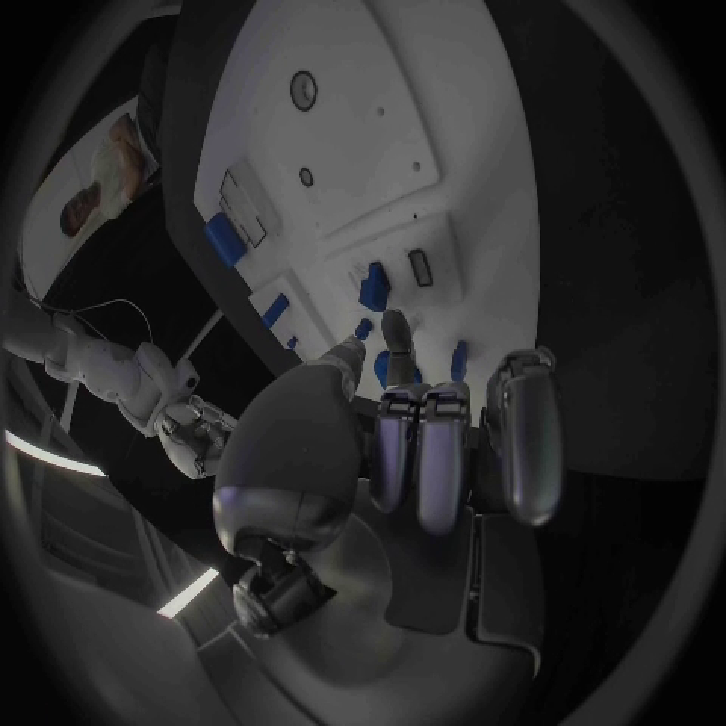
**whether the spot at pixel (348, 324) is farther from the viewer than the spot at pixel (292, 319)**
no

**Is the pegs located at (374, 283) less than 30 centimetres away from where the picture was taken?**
yes

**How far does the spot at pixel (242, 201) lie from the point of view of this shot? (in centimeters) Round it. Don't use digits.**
fifteen centimetres

